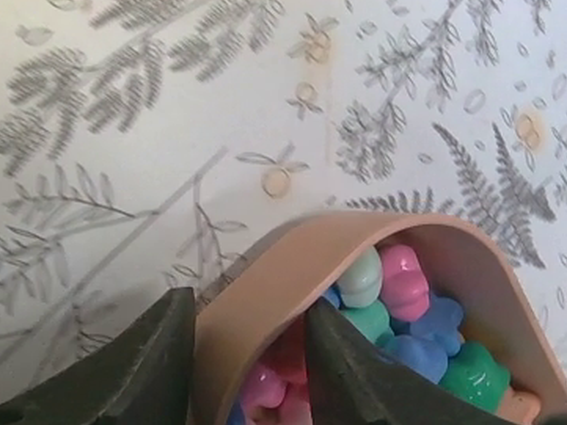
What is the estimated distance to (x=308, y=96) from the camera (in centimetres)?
18.2

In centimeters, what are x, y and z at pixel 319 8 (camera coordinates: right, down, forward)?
(1.0, -5.9, 18.2)

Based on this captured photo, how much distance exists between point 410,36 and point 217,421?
13.4 centimetres

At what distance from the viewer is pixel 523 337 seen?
0.567ft

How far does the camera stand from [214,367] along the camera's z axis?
5.45 inches

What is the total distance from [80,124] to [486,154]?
14.0 centimetres

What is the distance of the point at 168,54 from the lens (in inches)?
6.29

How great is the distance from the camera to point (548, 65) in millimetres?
235

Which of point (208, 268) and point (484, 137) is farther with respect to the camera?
point (484, 137)

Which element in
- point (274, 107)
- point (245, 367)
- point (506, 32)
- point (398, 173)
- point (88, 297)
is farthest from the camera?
point (506, 32)

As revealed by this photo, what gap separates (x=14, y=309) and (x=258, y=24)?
99mm

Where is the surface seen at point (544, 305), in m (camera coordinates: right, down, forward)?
(0.101, 0.036, 0.243)

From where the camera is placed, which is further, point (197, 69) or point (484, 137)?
point (484, 137)

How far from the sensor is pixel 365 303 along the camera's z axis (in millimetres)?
162

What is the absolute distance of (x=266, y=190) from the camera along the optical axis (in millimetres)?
177

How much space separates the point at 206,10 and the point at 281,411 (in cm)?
10.7

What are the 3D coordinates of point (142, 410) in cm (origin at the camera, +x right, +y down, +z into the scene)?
(-1.8, 2.5, 7.7)

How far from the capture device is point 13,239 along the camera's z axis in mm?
143

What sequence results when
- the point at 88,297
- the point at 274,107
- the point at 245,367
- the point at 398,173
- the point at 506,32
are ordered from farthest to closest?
1. the point at 506,32
2. the point at 398,173
3. the point at 274,107
4. the point at 88,297
5. the point at 245,367

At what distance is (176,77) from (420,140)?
85 millimetres

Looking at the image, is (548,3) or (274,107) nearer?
(274,107)

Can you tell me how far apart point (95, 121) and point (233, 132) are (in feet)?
0.125

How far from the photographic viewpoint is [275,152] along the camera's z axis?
0.178m
